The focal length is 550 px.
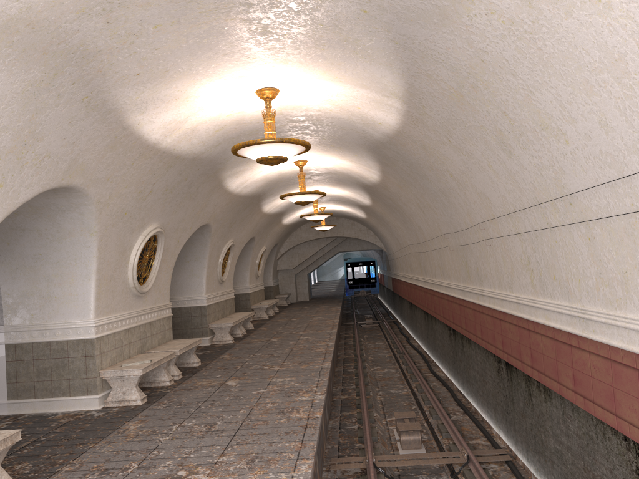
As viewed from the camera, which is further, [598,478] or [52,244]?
[52,244]

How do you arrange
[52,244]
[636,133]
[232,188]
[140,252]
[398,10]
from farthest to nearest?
1. [232,188]
2. [140,252]
3. [52,244]
4. [398,10]
5. [636,133]

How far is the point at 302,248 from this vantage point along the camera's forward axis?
27092 mm

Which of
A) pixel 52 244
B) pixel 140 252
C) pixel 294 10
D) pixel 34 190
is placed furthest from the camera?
pixel 140 252

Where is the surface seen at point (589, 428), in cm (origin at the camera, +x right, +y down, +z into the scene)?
(250, 175, 512)

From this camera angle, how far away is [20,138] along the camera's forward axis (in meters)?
5.00

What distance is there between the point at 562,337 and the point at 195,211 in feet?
24.6

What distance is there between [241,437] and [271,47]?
4070mm

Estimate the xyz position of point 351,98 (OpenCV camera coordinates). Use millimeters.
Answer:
(400, -1786, 7023)

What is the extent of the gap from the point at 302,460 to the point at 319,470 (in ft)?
2.02

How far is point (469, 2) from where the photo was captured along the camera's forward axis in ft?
12.0

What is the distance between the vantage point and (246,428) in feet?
20.2

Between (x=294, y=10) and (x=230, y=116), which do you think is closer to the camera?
(x=294, y=10)

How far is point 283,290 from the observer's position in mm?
27791

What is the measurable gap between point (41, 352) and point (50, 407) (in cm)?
77

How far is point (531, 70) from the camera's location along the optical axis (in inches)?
151

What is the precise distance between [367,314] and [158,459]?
2593 cm

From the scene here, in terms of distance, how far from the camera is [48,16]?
4.05m

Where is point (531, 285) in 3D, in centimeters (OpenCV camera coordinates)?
(233, 51, 609)

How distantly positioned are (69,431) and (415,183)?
21.5 feet

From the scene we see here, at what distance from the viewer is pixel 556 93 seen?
377 cm

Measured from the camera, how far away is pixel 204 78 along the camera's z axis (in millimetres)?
6189

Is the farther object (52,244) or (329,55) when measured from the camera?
(52,244)
